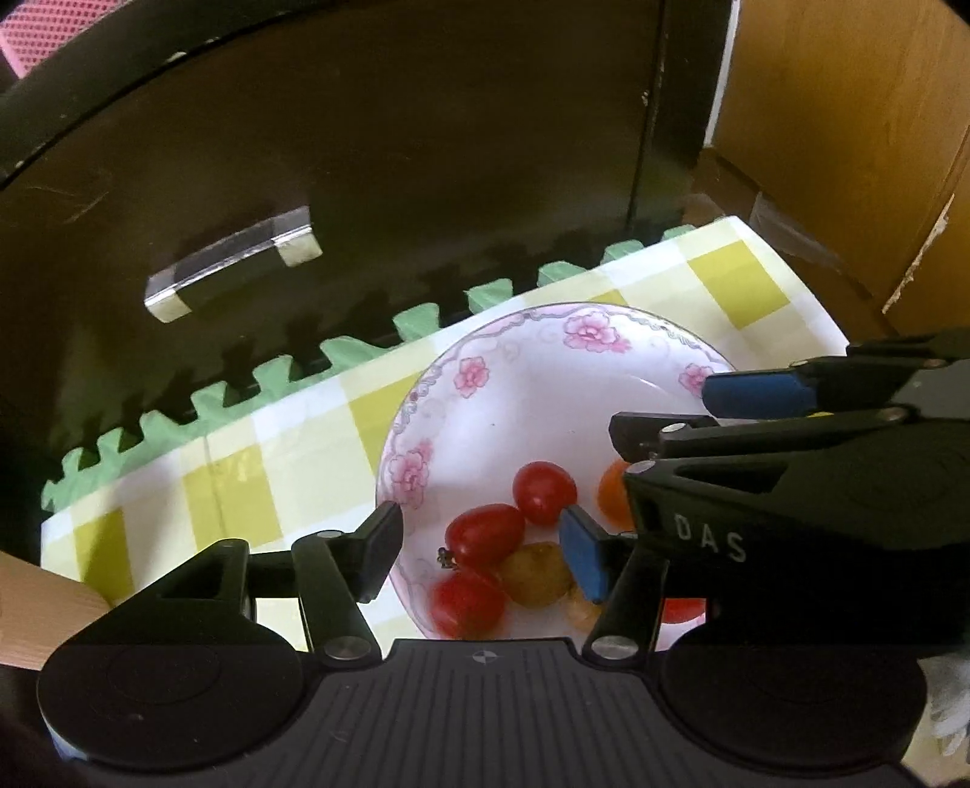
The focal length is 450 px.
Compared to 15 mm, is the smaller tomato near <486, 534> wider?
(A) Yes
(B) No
(A)
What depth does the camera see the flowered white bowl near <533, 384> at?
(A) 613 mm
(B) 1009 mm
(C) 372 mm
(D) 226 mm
(D)
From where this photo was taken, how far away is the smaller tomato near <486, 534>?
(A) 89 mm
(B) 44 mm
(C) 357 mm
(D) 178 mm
(D)
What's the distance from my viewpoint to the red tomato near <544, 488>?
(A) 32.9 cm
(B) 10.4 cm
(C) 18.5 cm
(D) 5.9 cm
(C)
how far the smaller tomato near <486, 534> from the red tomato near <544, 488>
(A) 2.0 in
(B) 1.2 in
(B)
